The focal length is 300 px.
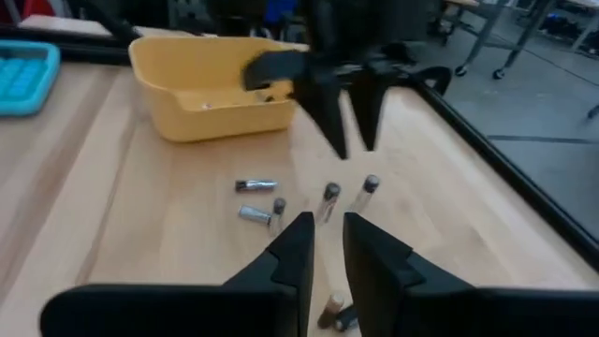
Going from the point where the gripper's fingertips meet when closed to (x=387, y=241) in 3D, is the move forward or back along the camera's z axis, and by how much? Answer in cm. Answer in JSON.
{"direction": "back", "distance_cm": 2.9}

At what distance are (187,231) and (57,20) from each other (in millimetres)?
518

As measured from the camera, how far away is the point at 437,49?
151.89 inches

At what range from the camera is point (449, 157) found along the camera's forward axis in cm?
43.9

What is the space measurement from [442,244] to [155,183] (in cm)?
29.8

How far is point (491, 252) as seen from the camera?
312mm

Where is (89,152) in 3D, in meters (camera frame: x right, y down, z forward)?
(-0.225, -0.020, 0.318)

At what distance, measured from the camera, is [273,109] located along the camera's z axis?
0.377 meters

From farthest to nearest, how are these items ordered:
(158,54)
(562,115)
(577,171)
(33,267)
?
(562,115) → (577,171) → (158,54) → (33,267)

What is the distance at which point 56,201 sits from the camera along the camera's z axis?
10.42 inches

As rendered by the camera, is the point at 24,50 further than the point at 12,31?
No

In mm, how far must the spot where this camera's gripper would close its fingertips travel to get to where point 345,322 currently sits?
148

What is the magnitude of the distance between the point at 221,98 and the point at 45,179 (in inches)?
9.22

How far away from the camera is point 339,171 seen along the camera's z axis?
36.8cm

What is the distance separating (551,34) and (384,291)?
688.5cm

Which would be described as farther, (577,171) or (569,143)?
(569,143)

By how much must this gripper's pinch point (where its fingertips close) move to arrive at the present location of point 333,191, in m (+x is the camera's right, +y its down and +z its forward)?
(0.019, 0.000, 0.162)

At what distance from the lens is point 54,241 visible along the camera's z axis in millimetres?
237

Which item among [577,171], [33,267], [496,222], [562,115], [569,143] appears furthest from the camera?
[562,115]

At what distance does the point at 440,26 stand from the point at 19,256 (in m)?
4.968

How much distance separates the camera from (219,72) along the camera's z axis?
434mm

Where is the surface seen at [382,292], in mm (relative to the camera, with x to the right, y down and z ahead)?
(19, 28, 70)

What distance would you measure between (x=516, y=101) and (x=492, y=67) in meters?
0.853

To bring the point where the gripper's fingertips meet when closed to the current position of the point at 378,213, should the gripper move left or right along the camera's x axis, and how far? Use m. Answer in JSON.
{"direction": "right", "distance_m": 0.073}

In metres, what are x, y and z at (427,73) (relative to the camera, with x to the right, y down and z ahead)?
(0.251, -0.193, 0.596)

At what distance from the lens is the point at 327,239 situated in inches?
11.35

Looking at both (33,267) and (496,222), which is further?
(496,222)
